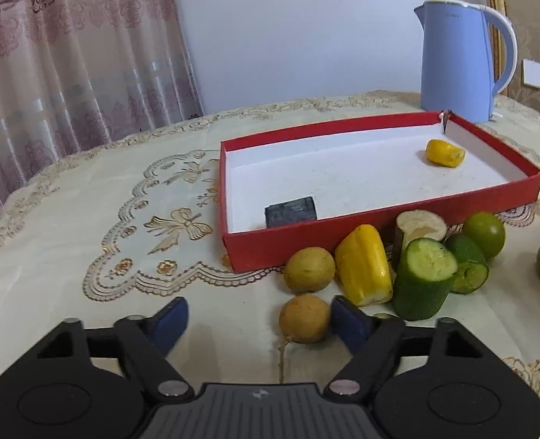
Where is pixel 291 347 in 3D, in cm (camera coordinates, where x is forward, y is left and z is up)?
(14.5, -1.2, -6.8)

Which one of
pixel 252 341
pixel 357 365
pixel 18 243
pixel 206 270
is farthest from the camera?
pixel 18 243

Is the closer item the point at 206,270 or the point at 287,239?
the point at 287,239

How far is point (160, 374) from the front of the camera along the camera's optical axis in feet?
0.205

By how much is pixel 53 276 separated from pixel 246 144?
256 millimetres

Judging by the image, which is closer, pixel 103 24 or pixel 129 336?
pixel 129 336

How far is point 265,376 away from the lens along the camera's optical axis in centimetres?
13.2

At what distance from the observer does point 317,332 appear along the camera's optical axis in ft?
0.449

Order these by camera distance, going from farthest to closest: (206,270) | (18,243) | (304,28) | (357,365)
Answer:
(304,28), (18,243), (206,270), (357,365)

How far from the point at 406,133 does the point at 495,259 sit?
0.233 metres

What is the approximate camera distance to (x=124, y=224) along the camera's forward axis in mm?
276

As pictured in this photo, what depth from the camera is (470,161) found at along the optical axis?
0.286 meters

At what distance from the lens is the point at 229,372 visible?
0.446 ft

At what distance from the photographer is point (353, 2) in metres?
0.880

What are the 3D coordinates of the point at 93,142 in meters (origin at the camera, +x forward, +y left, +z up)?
(0.850, 0.603, 0.271)

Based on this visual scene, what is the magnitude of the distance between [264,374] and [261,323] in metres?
0.034

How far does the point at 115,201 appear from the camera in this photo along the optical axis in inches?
12.87

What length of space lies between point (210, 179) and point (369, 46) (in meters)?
1.037

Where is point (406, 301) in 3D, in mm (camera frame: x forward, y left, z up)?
(143, -75, -44)

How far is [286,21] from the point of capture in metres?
0.995

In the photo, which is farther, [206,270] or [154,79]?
[154,79]

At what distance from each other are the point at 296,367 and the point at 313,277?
52 mm

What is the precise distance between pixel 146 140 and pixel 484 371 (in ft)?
1.941
